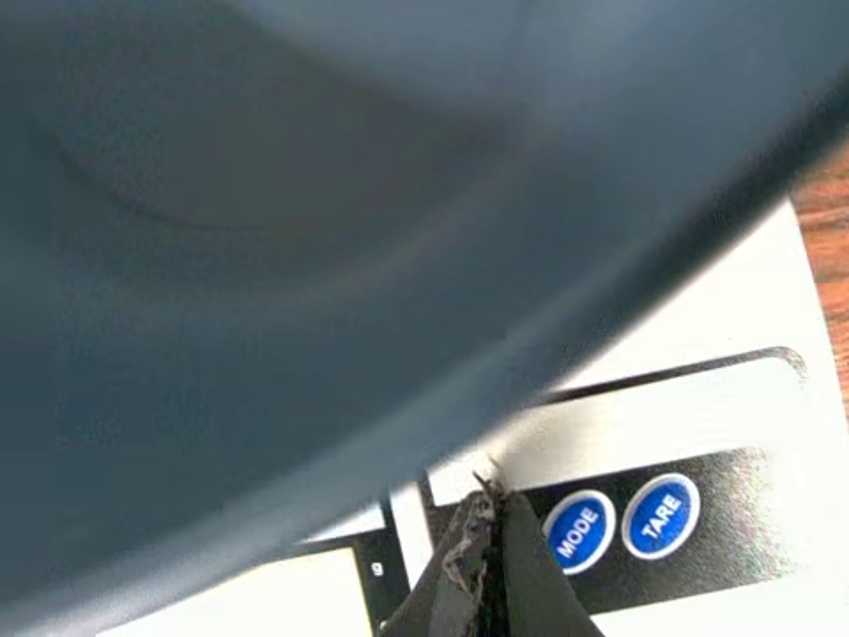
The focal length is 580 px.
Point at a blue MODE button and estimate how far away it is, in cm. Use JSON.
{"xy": [577, 526], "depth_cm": 9.9}
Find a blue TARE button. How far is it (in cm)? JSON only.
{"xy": [662, 514], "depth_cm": 9.8}
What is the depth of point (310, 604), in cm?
10.2
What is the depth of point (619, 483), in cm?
9.9
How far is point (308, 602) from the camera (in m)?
0.102
